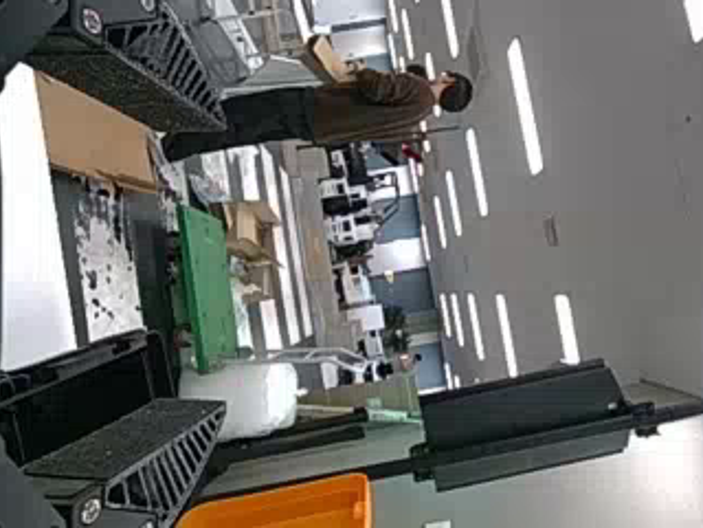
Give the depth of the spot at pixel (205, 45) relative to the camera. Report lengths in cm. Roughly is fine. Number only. 399
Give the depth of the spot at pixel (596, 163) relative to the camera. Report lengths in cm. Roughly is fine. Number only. 319
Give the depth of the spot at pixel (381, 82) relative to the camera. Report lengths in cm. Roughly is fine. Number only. 244
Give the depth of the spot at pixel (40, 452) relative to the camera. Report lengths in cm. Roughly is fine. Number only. 49
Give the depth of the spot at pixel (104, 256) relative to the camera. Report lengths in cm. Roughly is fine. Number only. 207
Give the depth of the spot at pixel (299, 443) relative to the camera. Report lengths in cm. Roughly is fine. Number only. 237
